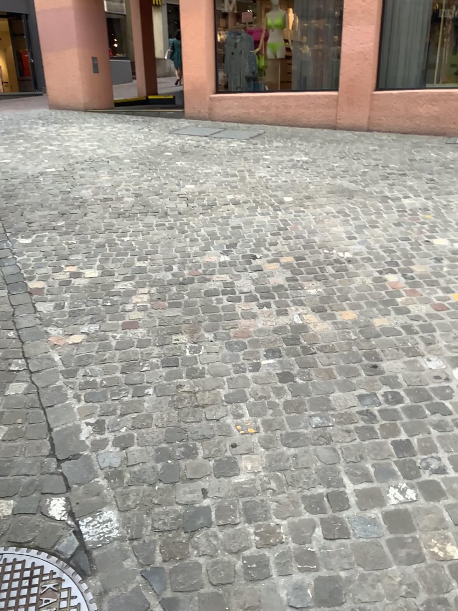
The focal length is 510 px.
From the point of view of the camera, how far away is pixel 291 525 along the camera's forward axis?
1.70 meters

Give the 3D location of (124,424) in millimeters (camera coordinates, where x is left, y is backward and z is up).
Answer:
(445, -2168, -539)

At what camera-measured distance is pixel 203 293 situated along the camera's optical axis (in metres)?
3.23

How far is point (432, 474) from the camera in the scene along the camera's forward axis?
1.86 metres

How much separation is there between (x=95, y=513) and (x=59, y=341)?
1.21 meters

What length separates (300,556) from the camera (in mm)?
1606

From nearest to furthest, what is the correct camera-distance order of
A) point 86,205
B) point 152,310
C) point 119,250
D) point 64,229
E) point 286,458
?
point 286,458
point 152,310
point 119,250
point 64,229
point 86,205

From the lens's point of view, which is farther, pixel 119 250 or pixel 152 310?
pixel 119 250

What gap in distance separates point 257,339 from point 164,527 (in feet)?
3.99

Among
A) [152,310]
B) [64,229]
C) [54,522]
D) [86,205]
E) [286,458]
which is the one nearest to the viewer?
[54,522]

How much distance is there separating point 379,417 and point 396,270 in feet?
5.10

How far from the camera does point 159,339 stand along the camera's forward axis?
2768 millimetres

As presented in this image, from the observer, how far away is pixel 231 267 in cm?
357

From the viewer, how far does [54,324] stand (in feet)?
9.63

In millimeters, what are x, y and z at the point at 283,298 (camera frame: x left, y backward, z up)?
(-345, -3131, 3)

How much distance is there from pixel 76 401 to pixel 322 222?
275cm

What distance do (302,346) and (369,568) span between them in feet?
4.04

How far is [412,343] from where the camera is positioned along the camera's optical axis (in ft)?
8.65

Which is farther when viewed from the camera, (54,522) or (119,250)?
(119,250)

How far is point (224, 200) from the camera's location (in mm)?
4930

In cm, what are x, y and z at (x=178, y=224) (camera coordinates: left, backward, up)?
(42, -438, 64)

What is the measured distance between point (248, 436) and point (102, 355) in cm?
96

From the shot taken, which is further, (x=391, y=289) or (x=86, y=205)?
(x=86, y=205)
